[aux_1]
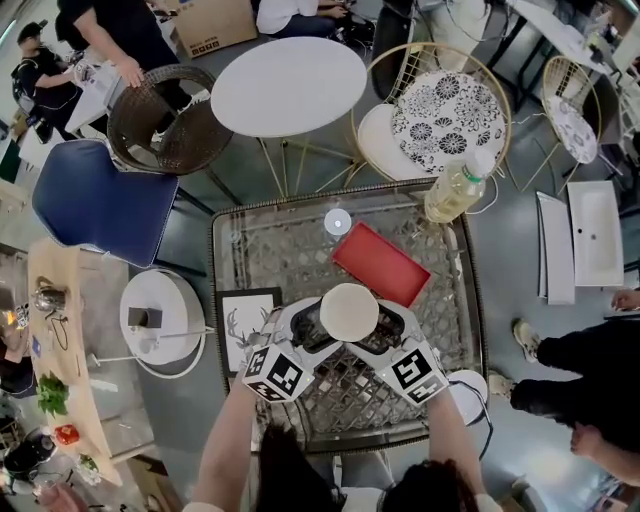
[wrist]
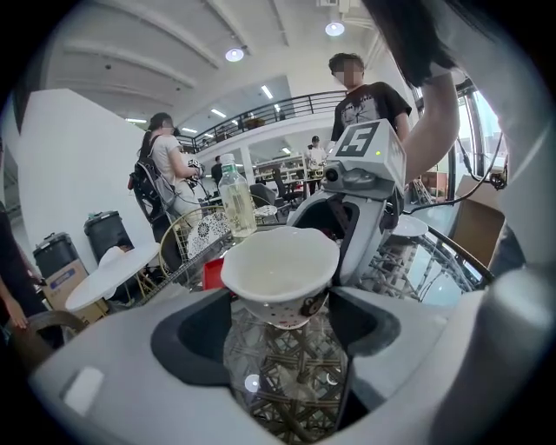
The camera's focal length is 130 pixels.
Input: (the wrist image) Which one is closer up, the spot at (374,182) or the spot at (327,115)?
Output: spot at (374,182)
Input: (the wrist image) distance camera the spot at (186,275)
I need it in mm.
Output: 257
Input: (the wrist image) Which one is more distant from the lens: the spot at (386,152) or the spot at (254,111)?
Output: spot at (254,111)
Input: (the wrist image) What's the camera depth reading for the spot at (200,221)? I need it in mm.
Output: 778
